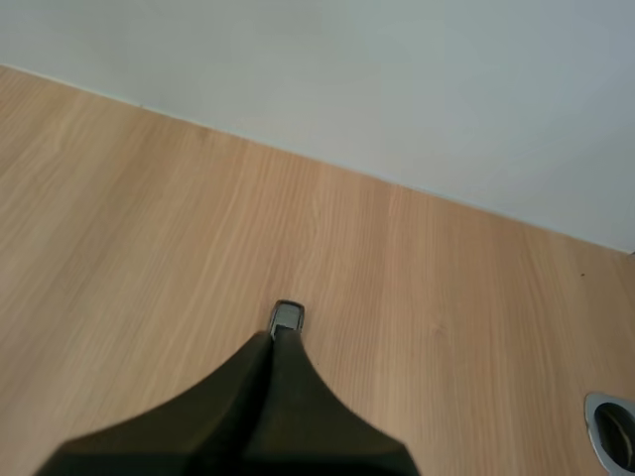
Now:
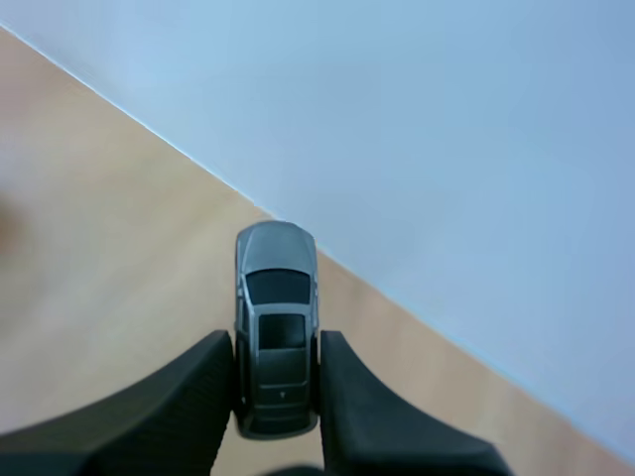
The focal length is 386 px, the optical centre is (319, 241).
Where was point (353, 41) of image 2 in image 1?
out of view
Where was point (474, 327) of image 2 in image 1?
[285, 118]
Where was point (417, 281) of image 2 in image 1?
[232, 96]
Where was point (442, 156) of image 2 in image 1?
out of view
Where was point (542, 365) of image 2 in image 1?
[334, 125]
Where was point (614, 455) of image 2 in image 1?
[407, 182]
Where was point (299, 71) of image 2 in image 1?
out of view
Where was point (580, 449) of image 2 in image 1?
[387, 185]
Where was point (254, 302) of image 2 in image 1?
moved
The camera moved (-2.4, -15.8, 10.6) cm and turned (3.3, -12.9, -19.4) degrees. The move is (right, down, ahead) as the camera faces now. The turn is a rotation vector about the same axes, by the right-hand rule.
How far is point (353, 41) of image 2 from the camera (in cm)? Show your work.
In image 1: out of view, so can't triangulate
Estimated depth ≈ 18.3 cm
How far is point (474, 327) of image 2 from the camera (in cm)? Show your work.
In image 1: (285, 118)
Lens distortion: small
Without the rotation = (285, 118) rotated by (-3.3, 12.9, 19.4) degrees = (410, 150)
Parallax in y = 150 − 327 = -177 px
Pixels from centre = 150 − 241 = -91 px
Depth = (focal length × move down − pixels from centre × move ahead) / parallax = (386 × (-15.8) − (-91) × 10.6) / (-177) = (-6098.8 − (-964.6)) / (-177) = -5134.2 / (-177) = 29.0 cm
